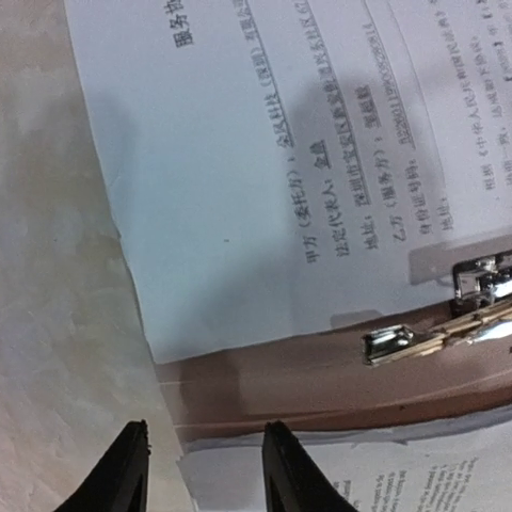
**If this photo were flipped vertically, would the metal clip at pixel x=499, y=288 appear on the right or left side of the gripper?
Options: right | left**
right

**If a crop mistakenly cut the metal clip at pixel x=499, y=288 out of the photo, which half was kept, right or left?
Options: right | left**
left

